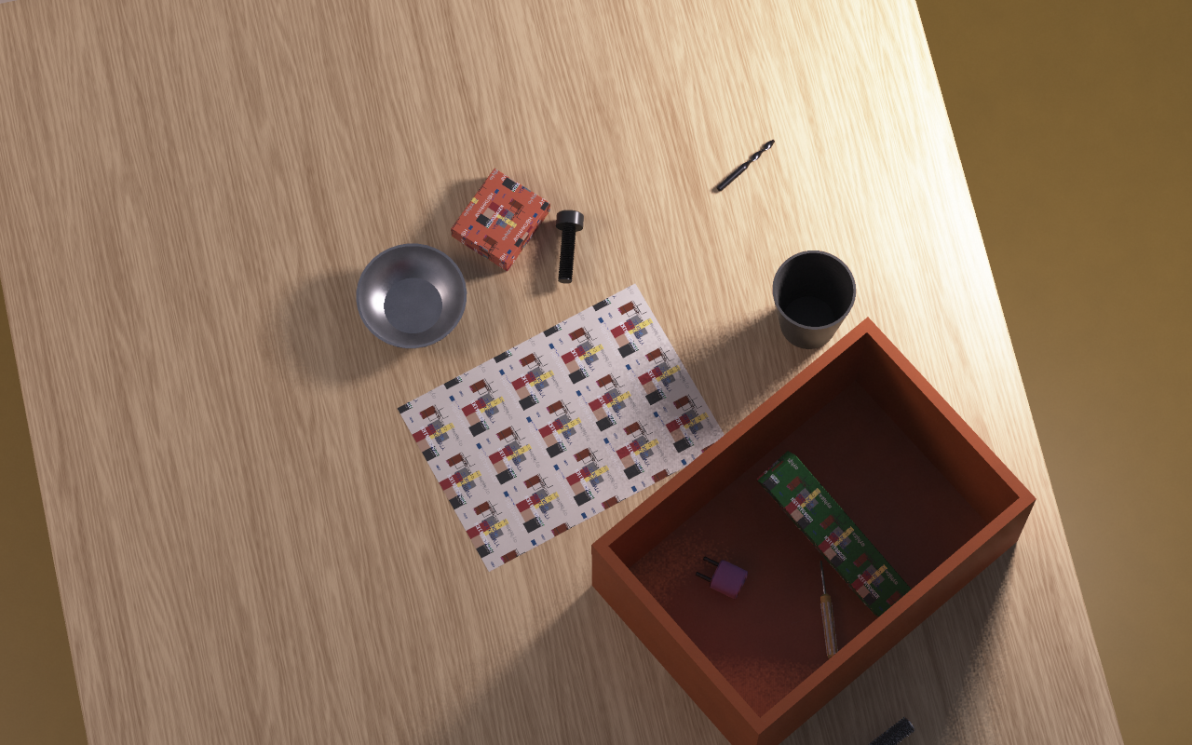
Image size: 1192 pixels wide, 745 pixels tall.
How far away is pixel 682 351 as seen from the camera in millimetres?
3788

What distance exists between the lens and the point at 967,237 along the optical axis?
3828 millimetres

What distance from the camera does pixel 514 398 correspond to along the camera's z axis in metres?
3.77

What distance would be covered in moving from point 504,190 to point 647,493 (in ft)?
1.23

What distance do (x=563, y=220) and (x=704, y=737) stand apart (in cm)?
59.1

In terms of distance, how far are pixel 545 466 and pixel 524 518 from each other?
0.205 feet

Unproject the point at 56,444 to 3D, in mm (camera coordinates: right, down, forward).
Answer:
(-586, 78, 3756)

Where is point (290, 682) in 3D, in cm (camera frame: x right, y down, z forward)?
(-32.5, 32.9, 367.6)

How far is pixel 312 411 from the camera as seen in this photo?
376.7cm

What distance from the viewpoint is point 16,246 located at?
3.83 metres

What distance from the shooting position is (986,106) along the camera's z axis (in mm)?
4872

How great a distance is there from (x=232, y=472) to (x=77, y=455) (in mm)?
169

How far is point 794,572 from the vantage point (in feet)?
12.17

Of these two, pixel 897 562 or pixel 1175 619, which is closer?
pixel 897 562

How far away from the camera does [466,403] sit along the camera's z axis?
3.77 metres

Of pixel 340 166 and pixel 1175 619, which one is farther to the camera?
pixel 1175 619
